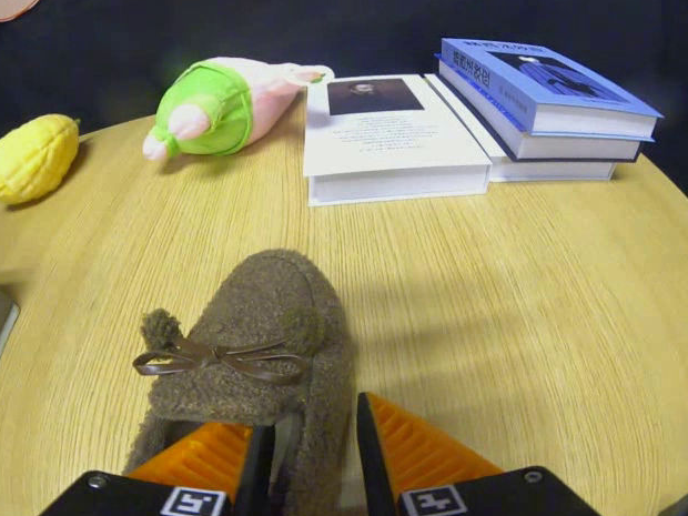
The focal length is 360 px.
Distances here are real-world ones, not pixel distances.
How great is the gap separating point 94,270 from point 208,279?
0.13 meters

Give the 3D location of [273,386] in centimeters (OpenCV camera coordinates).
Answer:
(-2.8, 6.0, 13.6)

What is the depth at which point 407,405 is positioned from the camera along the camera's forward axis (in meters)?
0.20

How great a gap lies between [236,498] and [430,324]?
0.598 feet

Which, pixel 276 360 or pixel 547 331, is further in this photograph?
pixel 547 331

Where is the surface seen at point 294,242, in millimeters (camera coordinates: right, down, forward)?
(-40, -15, 295)

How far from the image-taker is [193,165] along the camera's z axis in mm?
397

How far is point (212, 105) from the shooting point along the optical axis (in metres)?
0.31

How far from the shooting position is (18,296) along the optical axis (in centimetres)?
27.4

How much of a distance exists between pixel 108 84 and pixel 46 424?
708 millimetres

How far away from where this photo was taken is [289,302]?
0.18 m

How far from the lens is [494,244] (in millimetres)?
274

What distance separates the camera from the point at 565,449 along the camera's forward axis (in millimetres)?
159

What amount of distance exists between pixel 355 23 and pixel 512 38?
0.29 meters

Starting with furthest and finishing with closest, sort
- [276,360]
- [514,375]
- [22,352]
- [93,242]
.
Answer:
[93,242], [22,352], [514,375], [276,360]

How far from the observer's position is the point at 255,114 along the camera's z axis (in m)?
0.36

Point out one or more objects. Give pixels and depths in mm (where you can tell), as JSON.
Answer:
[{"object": "white book", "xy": [390, 142], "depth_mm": 328}, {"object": "yellow plush toy", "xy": [31, 159], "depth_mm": 342}, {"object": "brown fuzzy shoe", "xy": [262, 325]}, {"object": "wooden table", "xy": [539, 314], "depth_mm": 228}]

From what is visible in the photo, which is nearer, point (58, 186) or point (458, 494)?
point (458, 494)
